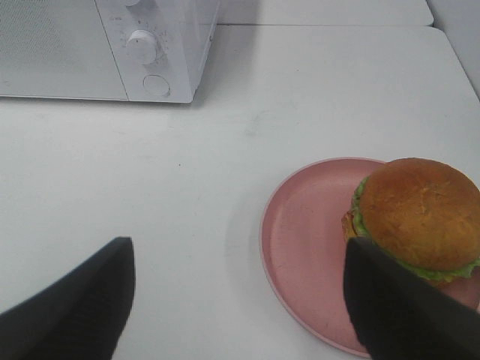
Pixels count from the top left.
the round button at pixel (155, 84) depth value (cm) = 50.7
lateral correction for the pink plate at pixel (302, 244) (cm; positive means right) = 6.9
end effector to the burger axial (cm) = 15.2
